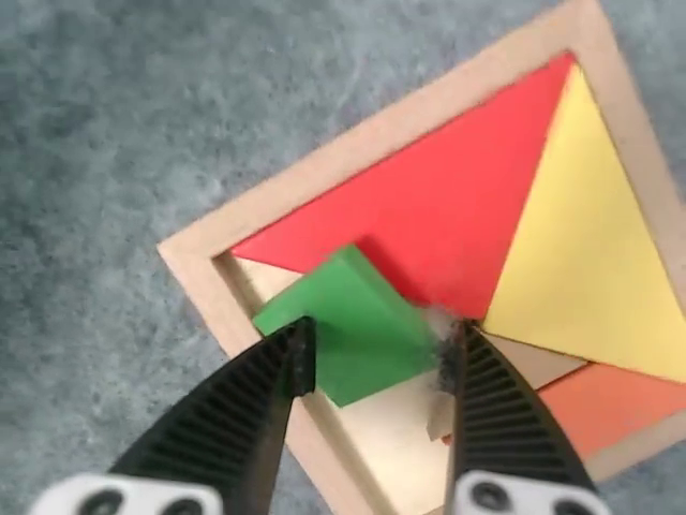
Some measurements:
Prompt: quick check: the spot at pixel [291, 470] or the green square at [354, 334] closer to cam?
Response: The green square at [354, 334].

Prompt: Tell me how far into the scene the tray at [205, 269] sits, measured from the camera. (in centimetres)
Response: Approximately 12.6 centimetres.

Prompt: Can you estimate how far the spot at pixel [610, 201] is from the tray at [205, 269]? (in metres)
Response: Approximately 0.106 metres.

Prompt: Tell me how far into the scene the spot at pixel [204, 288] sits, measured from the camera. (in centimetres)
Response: Approximately 12.7 centimetres.

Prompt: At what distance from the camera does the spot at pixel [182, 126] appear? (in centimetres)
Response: Approximately 12.6 centimetres.

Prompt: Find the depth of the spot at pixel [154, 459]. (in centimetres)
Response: Approximately 8.0 centimetres.

